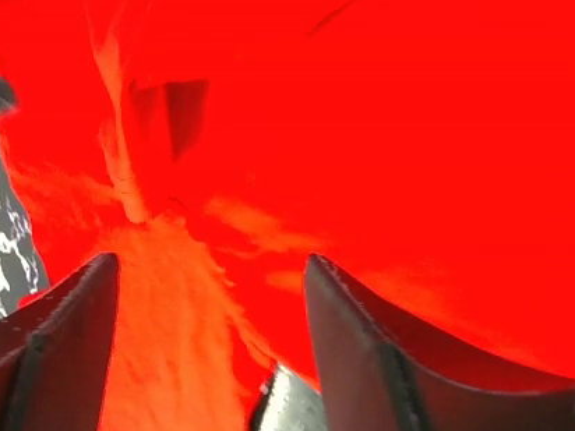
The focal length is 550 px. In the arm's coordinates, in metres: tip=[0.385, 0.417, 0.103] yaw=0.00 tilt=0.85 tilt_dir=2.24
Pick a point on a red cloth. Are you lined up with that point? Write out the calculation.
Red cloth: pixel (380, 63)
Where the gripper would land, going straight down: (337, 199)
Offset right in the image: about 0.015 m
Offset up in the image: about 0.052 m
Image right, in the arm's axes = (cos(yaw), sin(yaw)) = (cos(0.00), sin(0.00)) = (1.000, 0.000)
Image up, in the arm's axes = (-sin(yaw), cos(yaw)) = (0.000, 1.000)
Move = offset right * image right + offset up * image up = 0.015 * (1.000, 0.000) + 0.052 * (0.000, 1.000) = (0.015, 0.052) m
Target = tip + move = (0.385, 0.417) + (0.015, 0.052) = (0.400, 0.469) m
Length of the move = sqrt(0.015^2 + 0.052^2) = 0.054 m
Lined up (within 0.02 m)? 0.054 >= 0.02, so no
